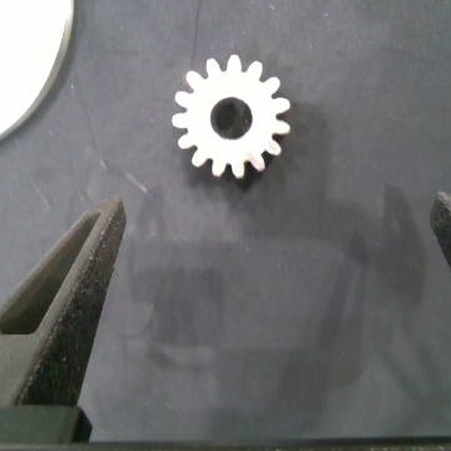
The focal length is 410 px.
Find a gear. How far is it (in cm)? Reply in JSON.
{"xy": [229, 120], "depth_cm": 15.9}
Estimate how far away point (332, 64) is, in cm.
16.1
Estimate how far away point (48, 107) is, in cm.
17.0
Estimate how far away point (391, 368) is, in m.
0.192
